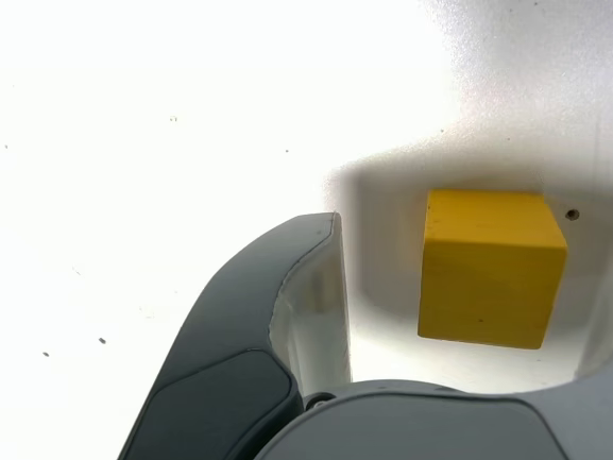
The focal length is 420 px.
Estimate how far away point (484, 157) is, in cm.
14.6
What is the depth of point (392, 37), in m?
0.133
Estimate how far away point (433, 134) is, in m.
0.146
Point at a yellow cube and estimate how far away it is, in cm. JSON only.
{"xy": [491, 269], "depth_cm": 11.7}
